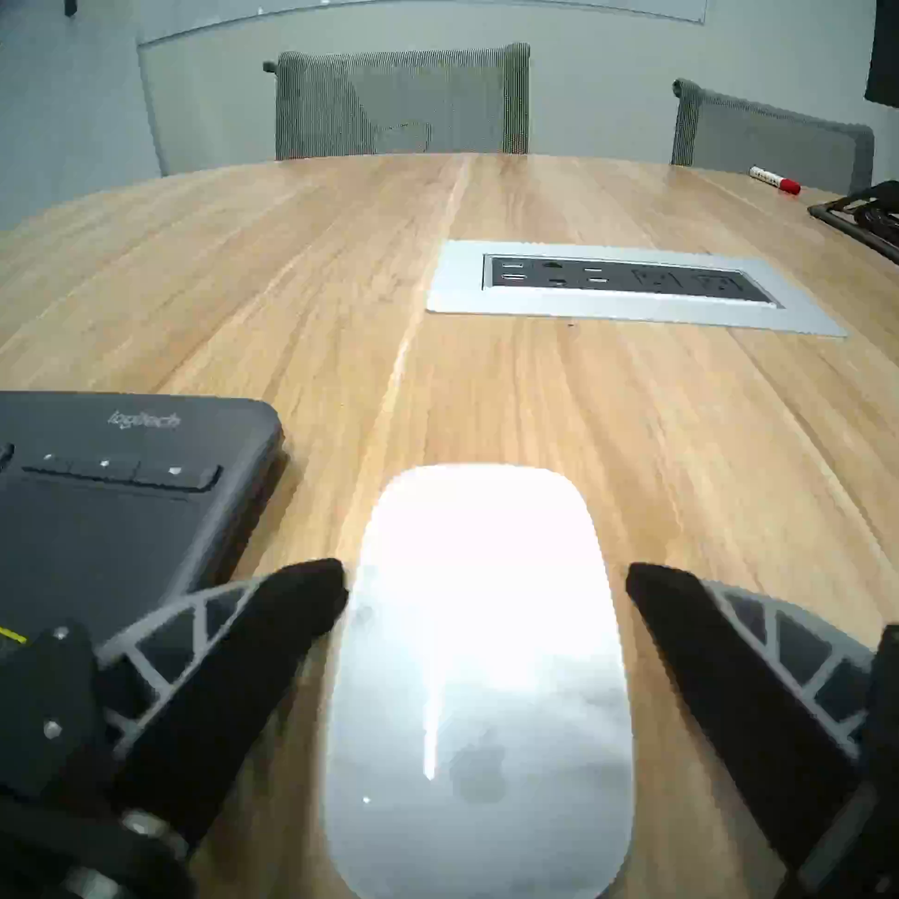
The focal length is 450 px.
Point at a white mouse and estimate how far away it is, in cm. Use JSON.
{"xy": [479, 795], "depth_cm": 6.8}
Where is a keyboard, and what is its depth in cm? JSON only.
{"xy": [45, 510], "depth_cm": 10.8}
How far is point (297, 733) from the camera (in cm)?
9.1
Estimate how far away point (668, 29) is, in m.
1.693
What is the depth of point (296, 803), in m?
0.080
